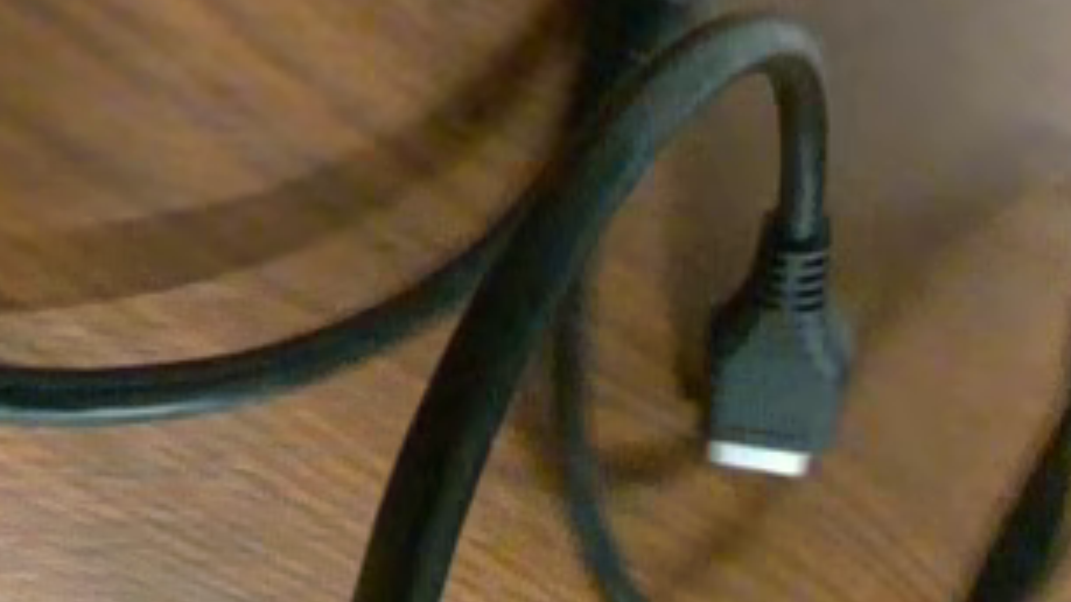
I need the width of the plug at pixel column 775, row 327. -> 0.9 inches
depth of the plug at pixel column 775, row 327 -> 7.0 inches
